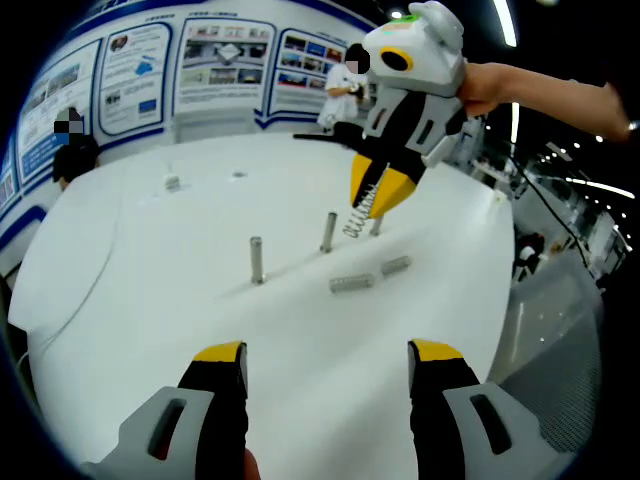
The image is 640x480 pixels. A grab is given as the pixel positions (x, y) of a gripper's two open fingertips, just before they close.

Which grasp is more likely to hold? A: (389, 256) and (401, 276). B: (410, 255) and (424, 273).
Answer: A

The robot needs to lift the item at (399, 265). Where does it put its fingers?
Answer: [[389, 258], [403, 273]]

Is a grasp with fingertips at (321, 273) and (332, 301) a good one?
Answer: No

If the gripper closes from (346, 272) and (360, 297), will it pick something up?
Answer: Yes

